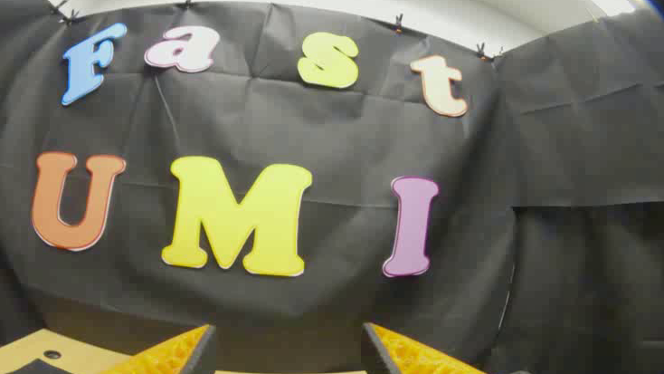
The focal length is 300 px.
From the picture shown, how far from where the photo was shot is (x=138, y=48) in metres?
0.644

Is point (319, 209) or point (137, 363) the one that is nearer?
point (137, 363)

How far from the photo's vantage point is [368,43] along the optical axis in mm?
1011

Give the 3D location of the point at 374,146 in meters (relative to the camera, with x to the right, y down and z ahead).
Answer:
(0.127, -0.138, 0.857)

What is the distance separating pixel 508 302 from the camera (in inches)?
32.74

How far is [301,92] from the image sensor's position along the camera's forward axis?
2.760 ft

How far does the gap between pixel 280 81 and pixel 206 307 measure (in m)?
0.754

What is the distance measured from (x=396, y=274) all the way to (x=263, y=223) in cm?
40.4

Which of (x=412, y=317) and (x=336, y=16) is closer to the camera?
(x=412, y=317)

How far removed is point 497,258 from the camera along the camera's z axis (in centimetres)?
87.8

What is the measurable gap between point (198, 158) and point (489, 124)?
1081 mm

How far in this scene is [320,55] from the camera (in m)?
0.914

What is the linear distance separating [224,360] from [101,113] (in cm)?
83.4

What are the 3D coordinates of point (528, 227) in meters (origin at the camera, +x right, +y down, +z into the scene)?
(0.732, 0.145, 0.883)

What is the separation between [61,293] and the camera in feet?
1.485

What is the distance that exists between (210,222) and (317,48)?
74.8 cm

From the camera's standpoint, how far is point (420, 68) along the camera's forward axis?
40.72 inches

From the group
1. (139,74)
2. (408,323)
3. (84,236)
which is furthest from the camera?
(408,323)

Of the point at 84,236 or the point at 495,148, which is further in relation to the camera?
the point at 495,148

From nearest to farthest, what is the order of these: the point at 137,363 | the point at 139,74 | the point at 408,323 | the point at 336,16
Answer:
the point at 137,363, the point at 139,74, the point at 408,323, the point at 336,16

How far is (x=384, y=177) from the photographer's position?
83.2cm

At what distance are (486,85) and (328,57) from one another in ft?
2.459

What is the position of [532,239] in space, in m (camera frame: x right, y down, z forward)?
(0.735, 0.189, 0.854)
